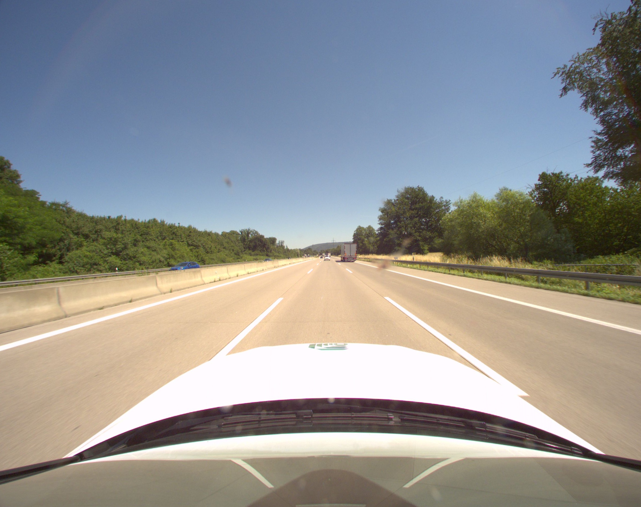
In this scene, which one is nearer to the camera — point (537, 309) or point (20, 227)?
point (537, 309)

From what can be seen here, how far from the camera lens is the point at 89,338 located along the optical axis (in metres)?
4.58

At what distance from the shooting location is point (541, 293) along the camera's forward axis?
883 cm

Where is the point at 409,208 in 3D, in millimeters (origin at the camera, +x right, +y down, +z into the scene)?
(23708, -12012, 67655)

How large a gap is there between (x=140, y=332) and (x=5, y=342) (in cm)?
217

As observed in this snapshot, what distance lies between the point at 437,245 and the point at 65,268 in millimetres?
51962

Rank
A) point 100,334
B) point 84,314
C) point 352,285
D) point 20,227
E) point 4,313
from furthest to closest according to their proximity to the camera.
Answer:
point 20,227 → point 352,285 → point 84,314 → point 4,313 → point 100,334

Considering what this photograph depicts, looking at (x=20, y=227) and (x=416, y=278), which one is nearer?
(x=416, y=278)

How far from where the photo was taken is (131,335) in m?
4.72

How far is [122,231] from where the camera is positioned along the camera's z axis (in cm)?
4233

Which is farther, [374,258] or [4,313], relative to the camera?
[374,258]

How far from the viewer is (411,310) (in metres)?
6.53

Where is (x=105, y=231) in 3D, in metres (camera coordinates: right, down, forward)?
(-37.55, -3.49, 41.01)

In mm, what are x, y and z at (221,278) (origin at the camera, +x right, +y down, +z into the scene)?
(-6643, 1638, 15339)

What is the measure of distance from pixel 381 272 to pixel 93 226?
46.4 metres

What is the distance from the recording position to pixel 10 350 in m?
4.07

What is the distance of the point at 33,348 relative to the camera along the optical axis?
4.08 metres

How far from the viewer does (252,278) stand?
1659 centimetres

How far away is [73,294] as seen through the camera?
6591 millimetres

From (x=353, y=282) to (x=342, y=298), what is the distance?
4.73 meters

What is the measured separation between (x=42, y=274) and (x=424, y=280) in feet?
138

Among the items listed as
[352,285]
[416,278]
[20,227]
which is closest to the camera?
[352,285]

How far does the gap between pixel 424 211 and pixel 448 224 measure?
19.5 meters
